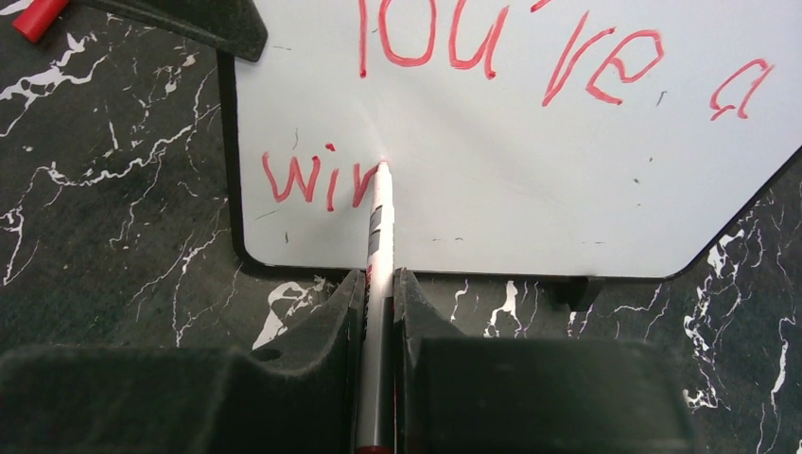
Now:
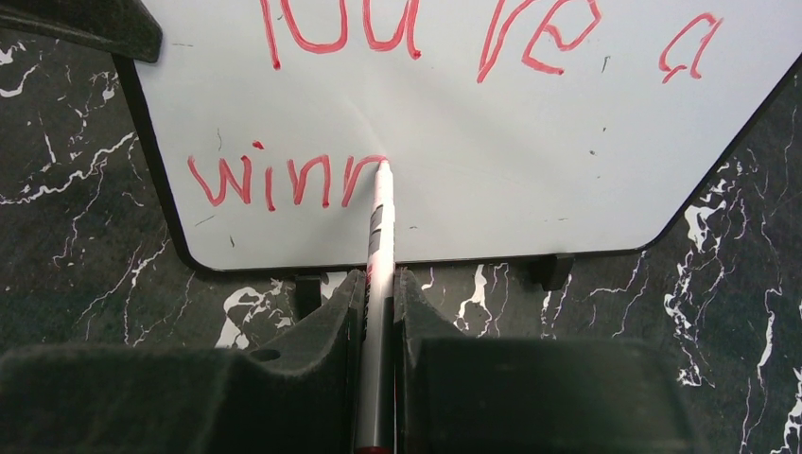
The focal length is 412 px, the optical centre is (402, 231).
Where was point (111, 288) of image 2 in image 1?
[162, 273]
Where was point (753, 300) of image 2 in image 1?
[768, 327]
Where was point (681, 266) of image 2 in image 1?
[700, 289]
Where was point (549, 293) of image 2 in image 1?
[576, 312]
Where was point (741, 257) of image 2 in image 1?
[758, 285]
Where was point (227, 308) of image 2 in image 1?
[271, 301]
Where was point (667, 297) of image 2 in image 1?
[686, 319]
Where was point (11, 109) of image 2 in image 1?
[80, 95]
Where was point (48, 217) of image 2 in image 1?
[108, 200]
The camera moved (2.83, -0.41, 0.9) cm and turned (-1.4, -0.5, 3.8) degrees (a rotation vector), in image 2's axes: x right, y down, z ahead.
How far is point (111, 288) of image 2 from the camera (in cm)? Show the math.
In image 1: (162, 273)
Lens distortion: small
Corrected for the turn = (162, 273) rotated by (1.4, 0.5, -3.8) degrees = (170, 278)
Parallax in x = 170 − 111 = 59 px
Pixels from centre = 170 − 402 = -232 px
Depth = (focal length × move right − pixels from centre × move ahead) ÷ parallax = (412 × 2.83 − (-232) × 0.9) ÷ 59 = (1165.96 − (-208.8)) ÷ 59 = 1374.76 ÷ 59 = 23.3 cm
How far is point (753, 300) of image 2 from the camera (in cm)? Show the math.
In image 1: (768, 327)
Lens distortion: small
Corrected for the turn = (768, 327) rotated by (1.4, 0.5, -3.8) degrees = (778, 293)
Parallax in x = 778 − 753 = 25 px
Pixels from centre = 778 − 402 = 376 px
Depth = (focal length × move right − pixels from centre × move ahead) ÷ parallax = (412 × 2.83 − 376 × 0.9) ÷ 25 = (1165.96 − 338.4) ÷ 25 = 827.56 ÷ 25 = 33.1 cm
